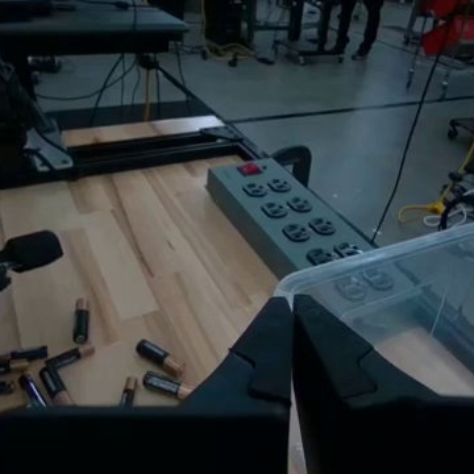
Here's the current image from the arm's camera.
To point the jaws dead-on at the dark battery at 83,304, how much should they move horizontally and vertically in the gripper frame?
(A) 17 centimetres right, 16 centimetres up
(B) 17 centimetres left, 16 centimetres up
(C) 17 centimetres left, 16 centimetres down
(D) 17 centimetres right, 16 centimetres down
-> (C) 17 centimetres left, 16 centimetres down
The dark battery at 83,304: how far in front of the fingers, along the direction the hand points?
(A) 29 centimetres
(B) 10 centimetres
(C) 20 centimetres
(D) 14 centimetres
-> (A) 29 centimetres
